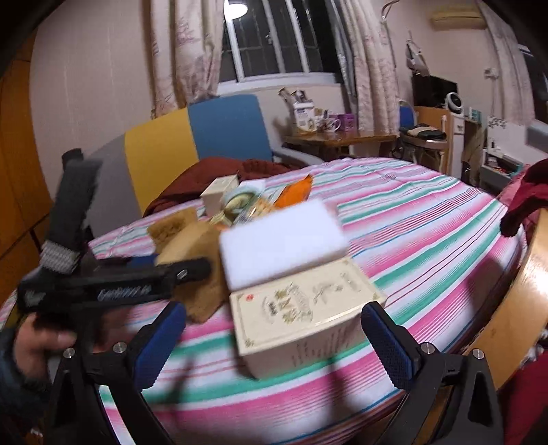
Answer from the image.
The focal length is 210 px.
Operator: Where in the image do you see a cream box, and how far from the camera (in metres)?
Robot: [301, 308], 0.126 meters
